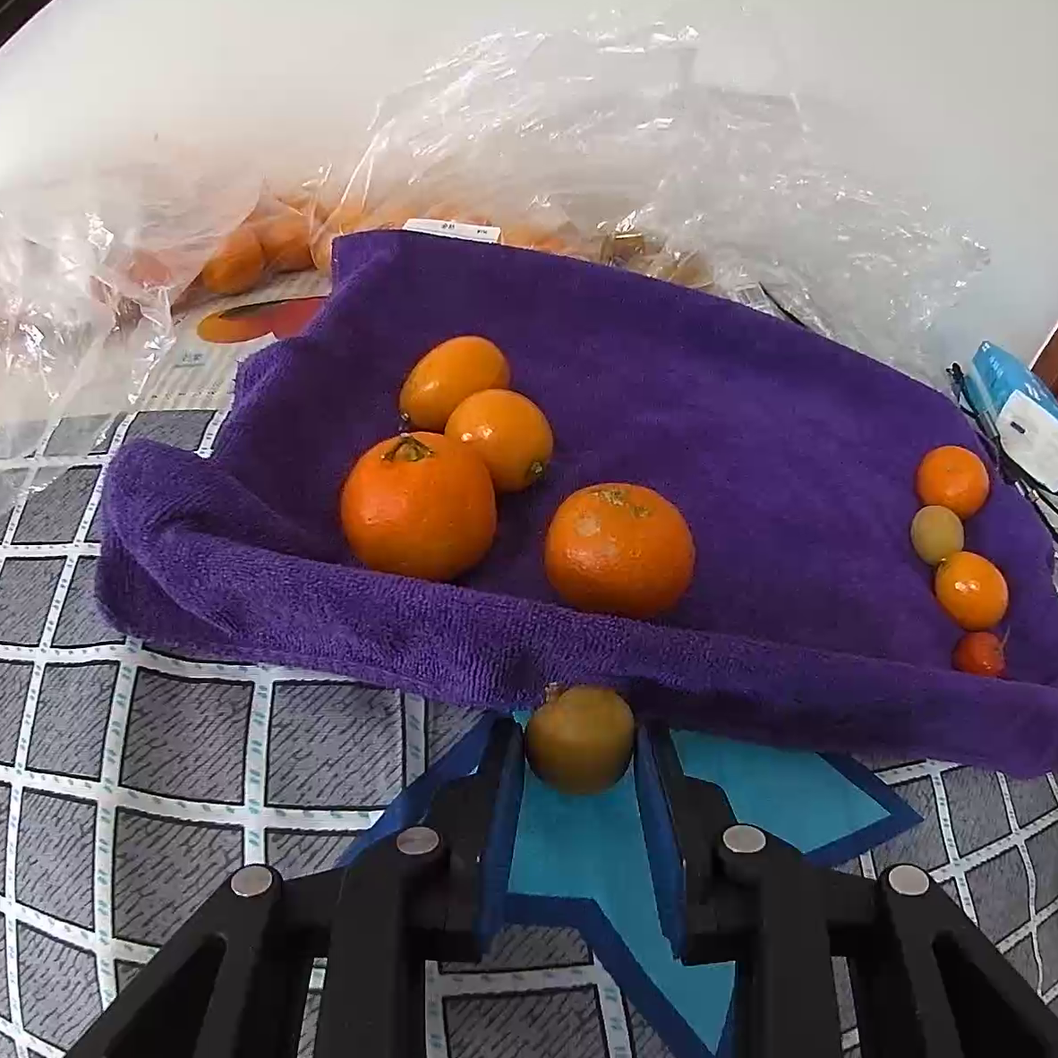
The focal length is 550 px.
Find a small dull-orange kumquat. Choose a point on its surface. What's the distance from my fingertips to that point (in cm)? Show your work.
Where the fingertips would meet: pixel (575, 738), depth ≈ 13.1 cm
Small dull-orange kumquat: pixel (581, 751), depth ≈ 11.5 cm
Forward = object depth − fingertip depth = 11.5 − 13.1 = -1.6 cm
Right of the fingertips ≈ 0.1 cm
Down from the fingertips ≈ -0.1 cm
Straight-line distance = √(forward² + right² + down²) = √((-1.6)² + 0.1² + (-0.1)²) = 1.6 cm
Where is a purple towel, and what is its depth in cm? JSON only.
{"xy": [676, 440], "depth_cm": 21.2}
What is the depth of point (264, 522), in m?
0.121
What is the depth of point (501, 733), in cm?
11.2
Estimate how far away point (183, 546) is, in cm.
10.2
